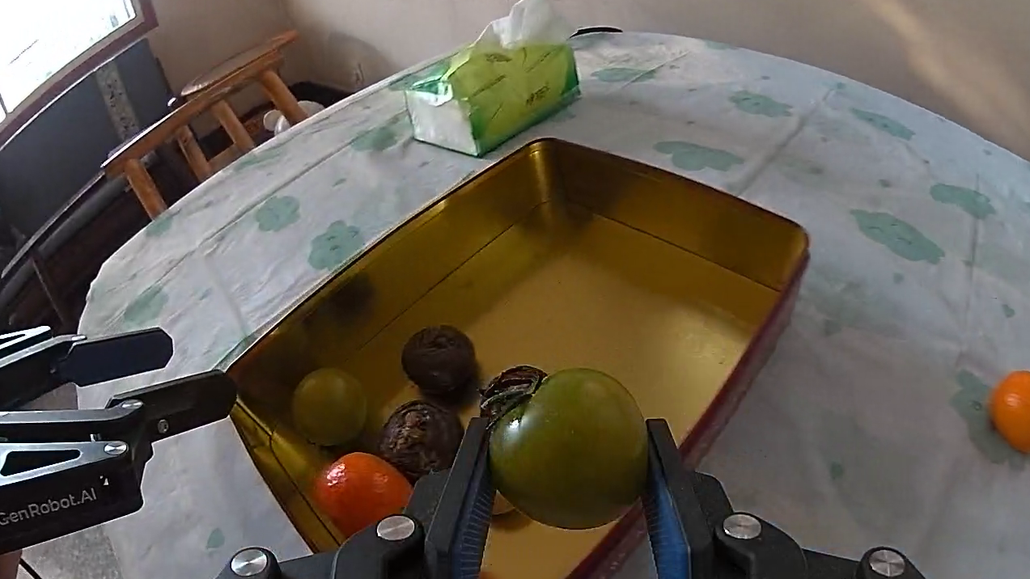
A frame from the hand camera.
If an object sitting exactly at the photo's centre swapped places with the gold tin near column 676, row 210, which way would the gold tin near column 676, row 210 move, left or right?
left

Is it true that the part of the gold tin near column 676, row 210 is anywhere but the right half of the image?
no

